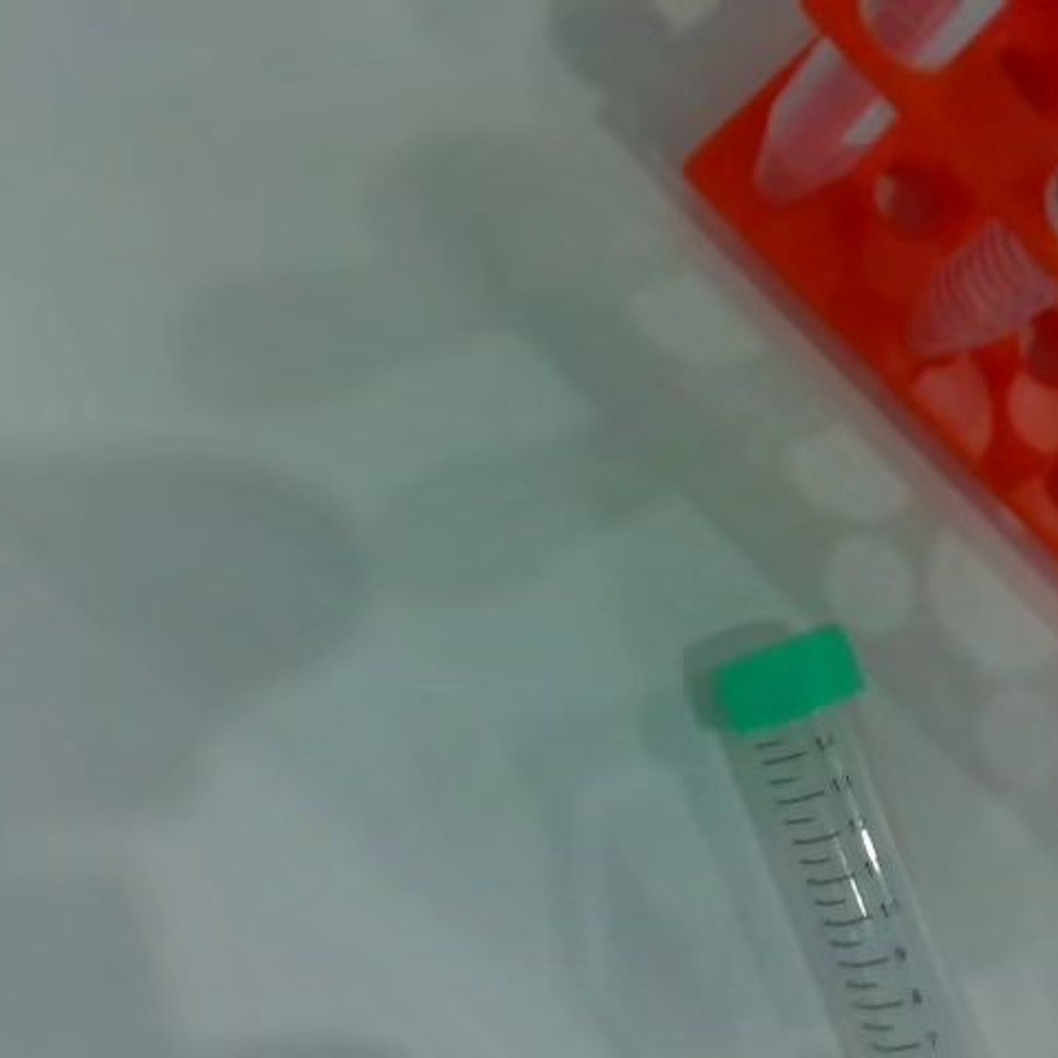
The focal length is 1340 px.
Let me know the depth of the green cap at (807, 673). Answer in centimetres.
19.7 cm

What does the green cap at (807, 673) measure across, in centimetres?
1.1 cm

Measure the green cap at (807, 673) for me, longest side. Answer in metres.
0.021 m

